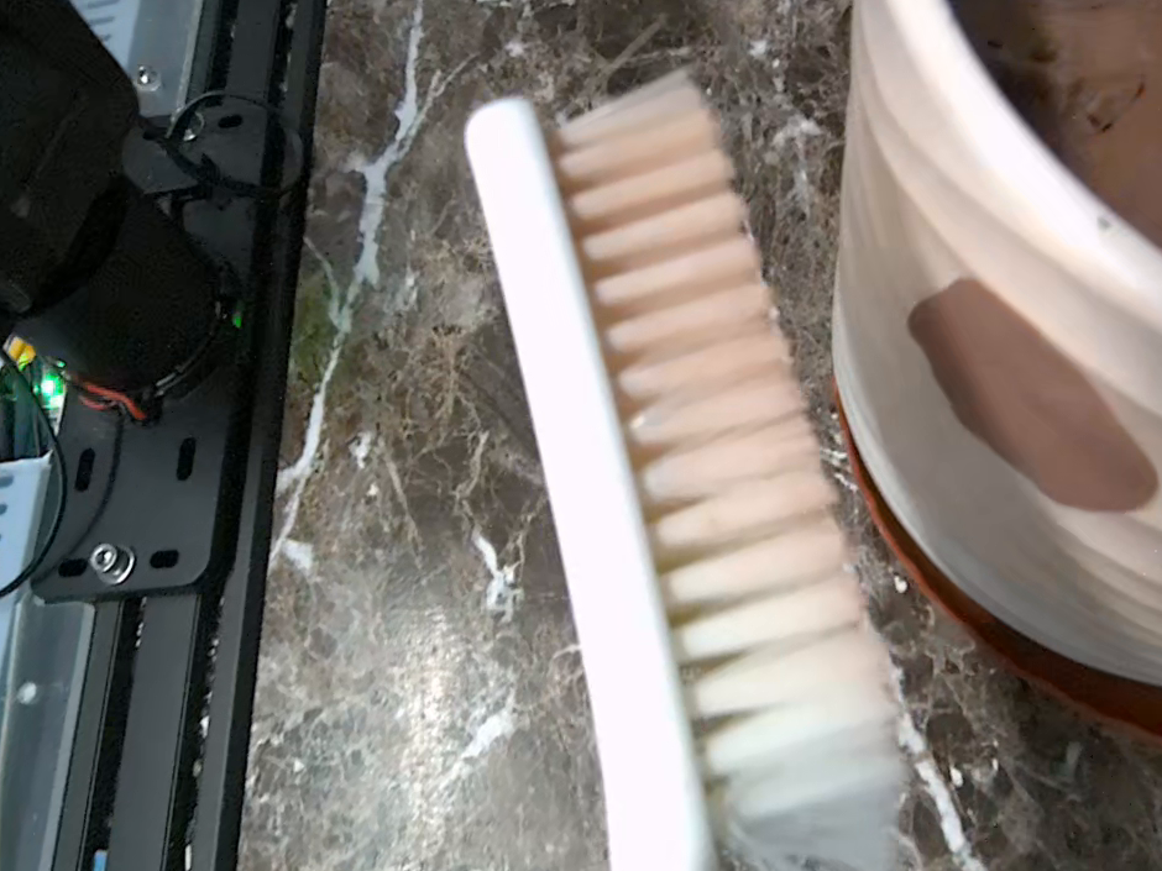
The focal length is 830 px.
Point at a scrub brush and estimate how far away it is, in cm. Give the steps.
Position in the image: (657, 566)
Opposite edges: (579, 637), (860, 597)
Span in pixels = sqrt((860 - 579)^2 + (637 - 597)^2) = 284 px
Physical span ≈ 3.0 cm
Distance = focal length * physical span / span in pixels = 830 * 3.0 / 284 = 8.8 cm
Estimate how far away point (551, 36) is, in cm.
36.2
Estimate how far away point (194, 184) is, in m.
0.340
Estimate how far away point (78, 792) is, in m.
0.278
